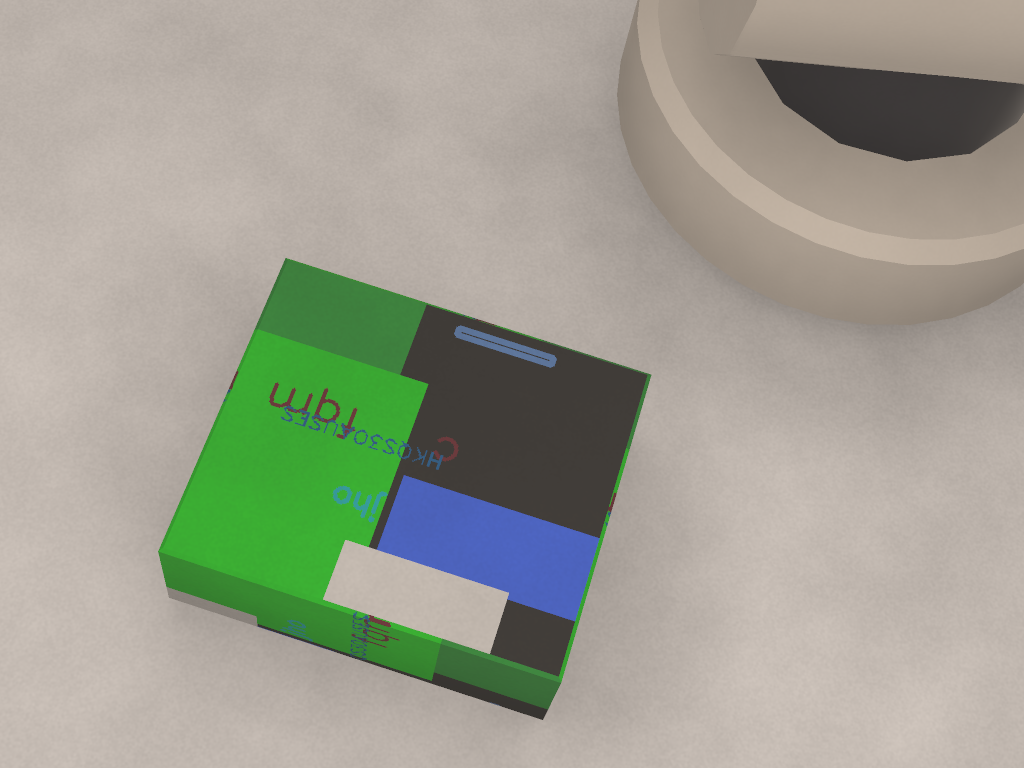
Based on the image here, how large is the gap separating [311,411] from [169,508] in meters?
0.04

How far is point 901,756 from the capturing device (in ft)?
1.08

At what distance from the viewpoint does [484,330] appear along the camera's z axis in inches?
13.05

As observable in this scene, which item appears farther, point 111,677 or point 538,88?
point 538,88

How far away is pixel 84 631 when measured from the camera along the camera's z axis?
12.71 inches

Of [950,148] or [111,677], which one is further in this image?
[950,148]

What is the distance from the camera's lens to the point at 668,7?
0.37 m

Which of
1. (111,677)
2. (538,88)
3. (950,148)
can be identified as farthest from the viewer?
(538,88)

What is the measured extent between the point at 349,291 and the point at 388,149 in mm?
63

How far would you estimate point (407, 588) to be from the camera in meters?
0.30

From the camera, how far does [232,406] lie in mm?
318

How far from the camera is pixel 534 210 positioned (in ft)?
1.25

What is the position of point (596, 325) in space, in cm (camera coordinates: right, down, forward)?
(1.9, -1.3, 36.8)

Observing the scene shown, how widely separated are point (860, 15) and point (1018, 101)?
0.229 ft

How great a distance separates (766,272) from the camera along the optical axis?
36.4 cm

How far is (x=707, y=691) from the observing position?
33.2 cm

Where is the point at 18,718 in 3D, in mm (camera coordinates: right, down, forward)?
(-96, 65, 314)

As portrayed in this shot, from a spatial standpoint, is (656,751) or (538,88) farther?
(538,88)

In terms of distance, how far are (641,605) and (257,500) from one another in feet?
0.28

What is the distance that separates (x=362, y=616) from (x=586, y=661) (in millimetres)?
54

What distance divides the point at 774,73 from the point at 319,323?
11.6 centimetres

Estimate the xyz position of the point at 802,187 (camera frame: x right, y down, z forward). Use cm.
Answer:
(6.3, -4.3, 34.8)

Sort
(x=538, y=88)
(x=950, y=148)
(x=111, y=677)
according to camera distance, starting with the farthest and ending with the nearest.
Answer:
(x=538, y=88) → (x=950, y=148) → (x=111, y=677)
